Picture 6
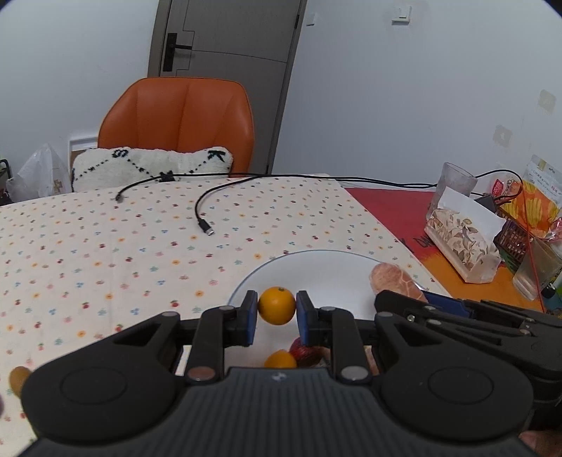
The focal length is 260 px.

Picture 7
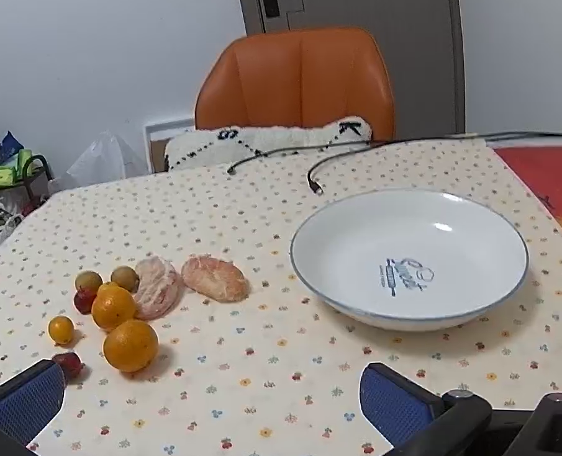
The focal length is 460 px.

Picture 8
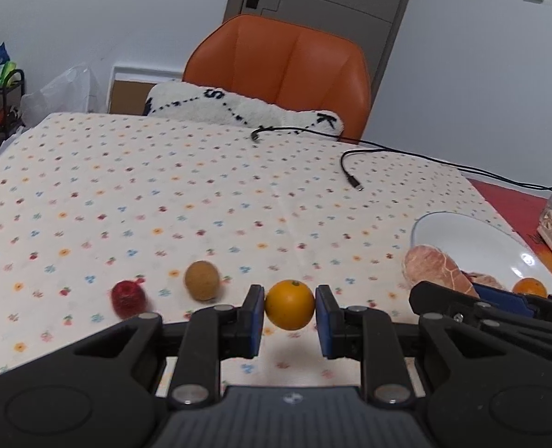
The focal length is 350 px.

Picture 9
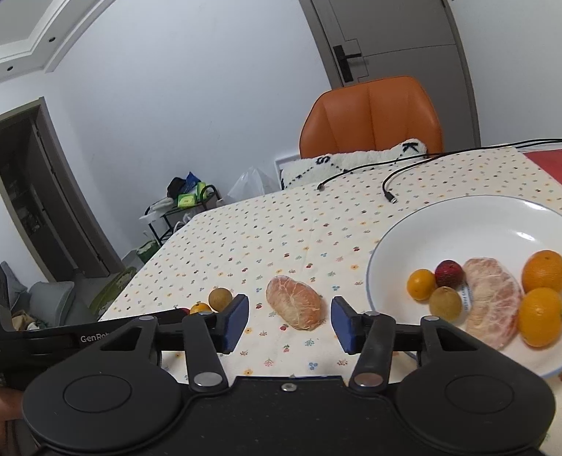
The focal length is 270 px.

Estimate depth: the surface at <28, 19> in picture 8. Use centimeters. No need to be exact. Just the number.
112

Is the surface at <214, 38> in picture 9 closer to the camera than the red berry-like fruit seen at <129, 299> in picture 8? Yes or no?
No

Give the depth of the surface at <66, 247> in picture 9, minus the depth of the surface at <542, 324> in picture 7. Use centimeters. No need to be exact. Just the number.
223

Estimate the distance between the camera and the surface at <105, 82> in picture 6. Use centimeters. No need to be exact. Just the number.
103

